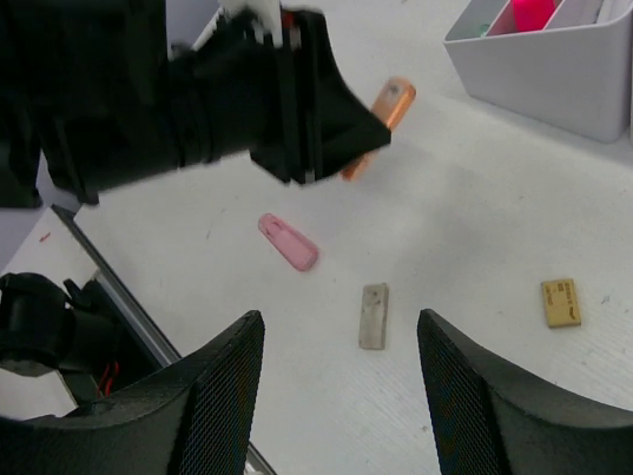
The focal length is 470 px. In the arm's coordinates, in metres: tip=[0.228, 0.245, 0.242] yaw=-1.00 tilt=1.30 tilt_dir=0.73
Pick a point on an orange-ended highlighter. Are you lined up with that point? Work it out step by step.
Orange-ended highlighter: at (391, 104)
Spot straight below the gripper: (494, 382)
Offset right in the image: about -0.032 m
Offset up in the image: about 0.189 m
Image right, in the arm's axes = (cos(yaw), sin(yaw)) = (cos(-1.00), sin(-1.00)) = (0.540, -0.841)
Image up, in the arm's axes = (-sin(yaw), cos(yaw)) = (0.841, 0.540)
Move = offset right * image right + offset up * image up = -0.032 * (0.540, -0.841) + 0.189 * (0.841, 0.540) = (0.142, 0.129) m
New position = tip + move = (0.228, 0.245) + (0.142, 0.129) = (0.370, 0.374) m
Length of the move = sqrt(0.142^2 + 0.129^2) = 0.192 m
Lined up (within 0.02 m)? 0.192 >= 0.02, so no
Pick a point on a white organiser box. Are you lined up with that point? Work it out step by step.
White organiser box: at (562, 74)
Spot straight below the gripper: (494, 382)
Offset right in the image: about 0.083 m
Offset up in the image: about 0.188 m
Image right, in the arm's axes = (cos(yaw), sin(yaw)) = (cos(-1.00), sin(-1.00)) = (0.540, -0.841)
Image up, in the arm's axes = (-sin(yaw), cos(yaw)) = (0.841, 0.540)
Move = offset right * image right + offset up * image up = 0.083 * (0.540, -0.841) + 0.188 * (0.841, 0.540) = (0.203, 0.032) m
New position = tip + move = (0.228, 0.245) + (0.203, 0.032) = (0.431, 0.277) m
Length of the move = sqrt(0.203^2 + 0.032^2) = 0.206 m
Lined up (within 0.02 m)? 0.206 >= 0.02, so no
